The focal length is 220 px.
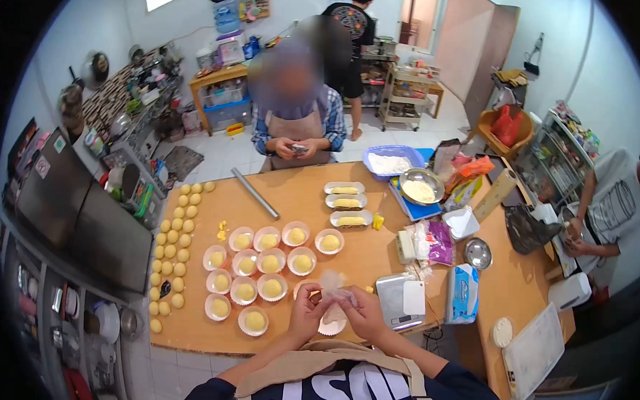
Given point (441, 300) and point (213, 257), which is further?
point (213, 257)

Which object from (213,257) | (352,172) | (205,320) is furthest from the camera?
(352,172)

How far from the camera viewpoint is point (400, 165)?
0.88 m

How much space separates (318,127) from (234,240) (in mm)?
587

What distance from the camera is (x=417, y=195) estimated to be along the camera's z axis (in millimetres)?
754

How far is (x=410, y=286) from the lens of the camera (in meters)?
0.61

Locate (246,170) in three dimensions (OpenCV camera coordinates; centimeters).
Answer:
(-73.2, -29.5, 209.0)

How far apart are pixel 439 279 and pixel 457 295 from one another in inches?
4.03

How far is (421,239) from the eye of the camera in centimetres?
68.2

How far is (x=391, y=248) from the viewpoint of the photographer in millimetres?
701

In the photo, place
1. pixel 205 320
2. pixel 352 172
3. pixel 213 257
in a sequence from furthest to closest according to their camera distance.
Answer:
pixel 352 172
pixel 213 257
pixel 205 320

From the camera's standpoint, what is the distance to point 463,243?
68.1 cm

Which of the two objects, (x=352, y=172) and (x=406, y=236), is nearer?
(x=406, y=236)

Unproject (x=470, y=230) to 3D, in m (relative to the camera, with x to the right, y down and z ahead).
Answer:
(0.550, 0.104, 0.655)

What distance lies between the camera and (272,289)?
24.36 inches

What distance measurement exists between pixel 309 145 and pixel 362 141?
134.8cm

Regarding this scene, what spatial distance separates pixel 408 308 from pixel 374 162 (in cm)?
63.9

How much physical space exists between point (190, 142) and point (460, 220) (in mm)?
2704

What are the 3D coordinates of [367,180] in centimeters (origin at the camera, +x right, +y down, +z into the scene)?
(19.9, -8.3, 89.3)

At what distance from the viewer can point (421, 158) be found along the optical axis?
85.3cm

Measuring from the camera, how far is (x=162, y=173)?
1.79 m

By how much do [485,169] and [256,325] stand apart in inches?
37.18
